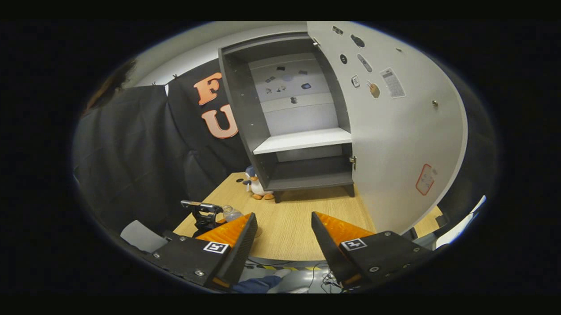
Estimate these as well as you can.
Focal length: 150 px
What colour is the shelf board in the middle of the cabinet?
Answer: White
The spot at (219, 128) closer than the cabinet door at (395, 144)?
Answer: no
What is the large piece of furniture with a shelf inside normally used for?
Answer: Storing things
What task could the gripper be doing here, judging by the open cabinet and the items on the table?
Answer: Possibly putting items into the cabinet
